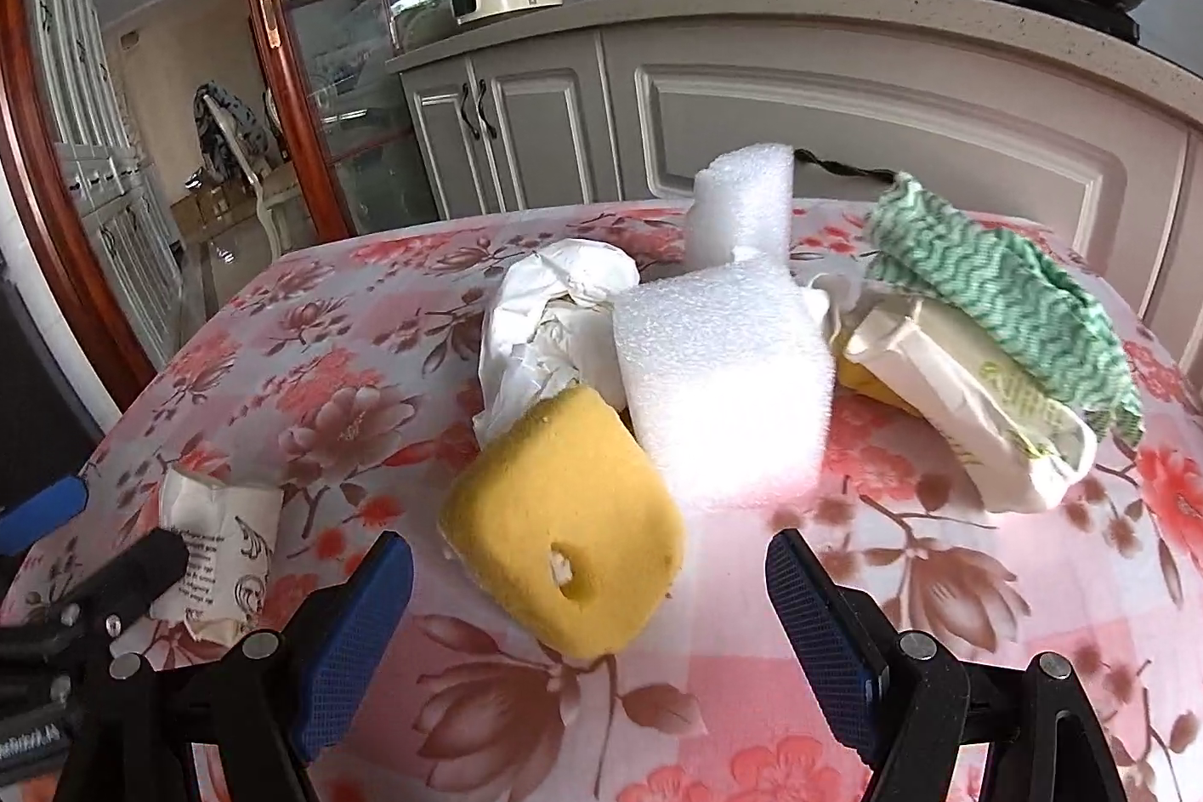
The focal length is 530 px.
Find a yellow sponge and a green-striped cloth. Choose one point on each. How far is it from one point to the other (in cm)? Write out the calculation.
Yellow sponge: pixel (564, 523), depth ≈ 12.2 cm
Green-striped cloth: pixel (1036, 311), depth ≈ 12.7 cm
Difference in the image plane ≈ 16.8 cm
Depth difference = 12.7 - 12.2 = 0.5 cm
Total distance = √(difference in the image plane² + depth difference²) = √(16.8² + 0.5²) = 16.8 cm
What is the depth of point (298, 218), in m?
2.23
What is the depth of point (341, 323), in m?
0.34
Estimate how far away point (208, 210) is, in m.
3.56
